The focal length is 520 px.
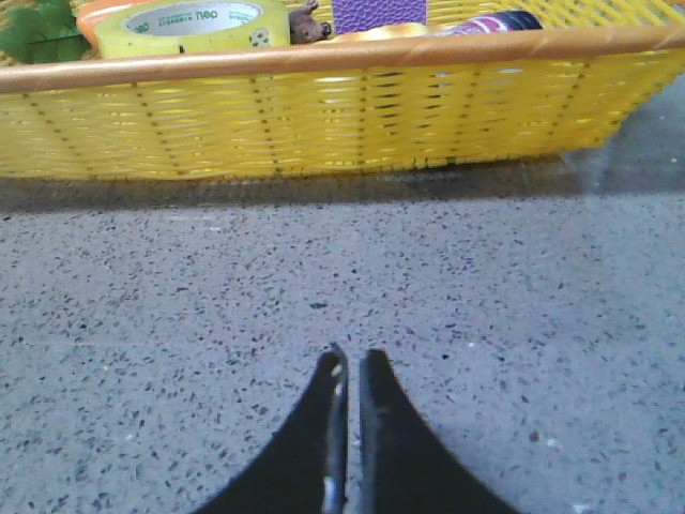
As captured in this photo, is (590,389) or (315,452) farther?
(590,389)

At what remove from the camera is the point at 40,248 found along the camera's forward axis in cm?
23.1

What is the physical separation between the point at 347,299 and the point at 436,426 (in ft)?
0.19

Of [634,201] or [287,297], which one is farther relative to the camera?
[634,201]

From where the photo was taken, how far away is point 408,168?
24.8cm

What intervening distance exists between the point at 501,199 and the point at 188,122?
14.0cm

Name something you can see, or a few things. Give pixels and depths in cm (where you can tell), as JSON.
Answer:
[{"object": "tape", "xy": [192, 26]}, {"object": "green leaf", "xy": [44, 32], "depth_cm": 37.8}]

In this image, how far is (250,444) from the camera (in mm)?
151

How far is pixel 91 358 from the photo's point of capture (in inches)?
7.09

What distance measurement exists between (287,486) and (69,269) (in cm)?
18.7

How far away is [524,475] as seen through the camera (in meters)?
0.14

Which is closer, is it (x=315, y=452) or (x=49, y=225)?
(x=315, y=452)

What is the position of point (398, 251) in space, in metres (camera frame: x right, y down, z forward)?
(0.021, 0.002, 0.213)

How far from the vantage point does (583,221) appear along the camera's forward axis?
0.732 ft

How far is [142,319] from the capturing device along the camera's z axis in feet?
0.63

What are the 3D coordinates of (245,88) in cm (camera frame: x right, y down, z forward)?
(-3.8, -5.9, 19.8)

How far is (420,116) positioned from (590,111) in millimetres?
69

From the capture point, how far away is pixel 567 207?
0.758ft
